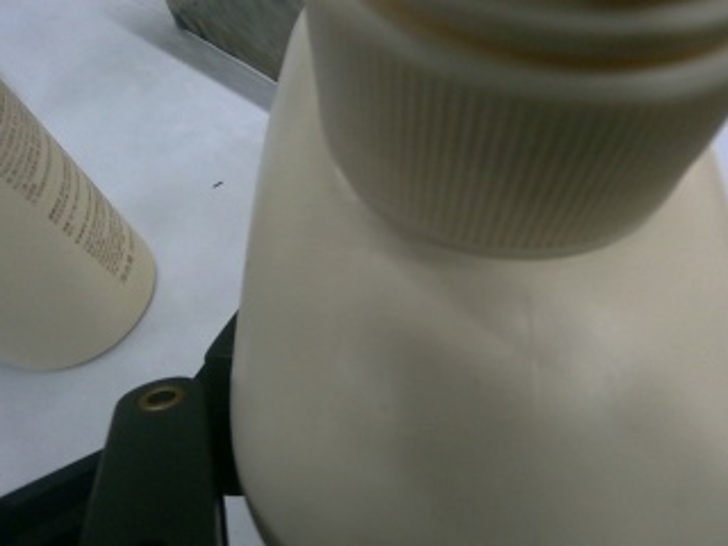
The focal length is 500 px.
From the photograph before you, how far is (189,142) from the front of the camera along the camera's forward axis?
289 mm

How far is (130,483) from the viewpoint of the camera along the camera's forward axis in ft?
0.195

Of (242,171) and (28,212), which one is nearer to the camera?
(28,212)

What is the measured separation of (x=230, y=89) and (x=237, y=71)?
0.051 feet

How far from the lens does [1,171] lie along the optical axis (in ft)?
0.507

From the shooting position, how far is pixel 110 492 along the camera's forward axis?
0.058 meters

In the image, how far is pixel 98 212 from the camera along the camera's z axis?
20.3 cm

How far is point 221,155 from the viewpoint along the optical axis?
0.930ft

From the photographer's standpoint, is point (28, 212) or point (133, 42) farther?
point (133, 42)

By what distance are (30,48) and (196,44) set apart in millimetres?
105

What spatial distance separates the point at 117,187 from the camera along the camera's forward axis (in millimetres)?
278

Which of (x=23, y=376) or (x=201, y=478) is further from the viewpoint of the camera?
(x=23, y=376)

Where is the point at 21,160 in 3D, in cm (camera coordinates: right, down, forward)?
(-10.6, -3.5, 16.2)

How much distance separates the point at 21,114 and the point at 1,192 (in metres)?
0.028

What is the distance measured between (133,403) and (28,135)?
13.5cm

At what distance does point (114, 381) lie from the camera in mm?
229

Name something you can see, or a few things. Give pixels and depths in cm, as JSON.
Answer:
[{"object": "green bottle", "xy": [28, 214], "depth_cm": 16.7}]

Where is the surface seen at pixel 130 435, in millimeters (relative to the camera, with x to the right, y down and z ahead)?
(-30, 21, 67)
